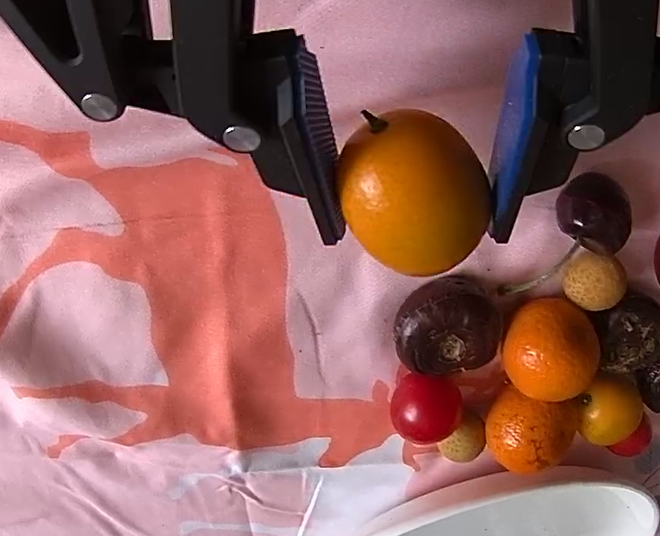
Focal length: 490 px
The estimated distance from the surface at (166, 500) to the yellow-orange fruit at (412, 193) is 21.7 cm.
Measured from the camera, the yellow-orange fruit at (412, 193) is 10.3 cm away.
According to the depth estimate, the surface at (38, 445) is 20.5 cm from the camera.
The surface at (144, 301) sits 17.4 cm from the camera.
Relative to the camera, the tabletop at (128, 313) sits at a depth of 17.5 cm.
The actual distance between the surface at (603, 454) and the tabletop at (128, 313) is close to 26.9 cm.
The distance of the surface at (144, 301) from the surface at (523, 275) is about 14.6 cm.
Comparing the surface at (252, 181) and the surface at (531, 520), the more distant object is the surface at (531, 520).
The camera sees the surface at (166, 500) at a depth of 23.1 cm.
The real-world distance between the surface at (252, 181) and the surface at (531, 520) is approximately 26.6 cm.
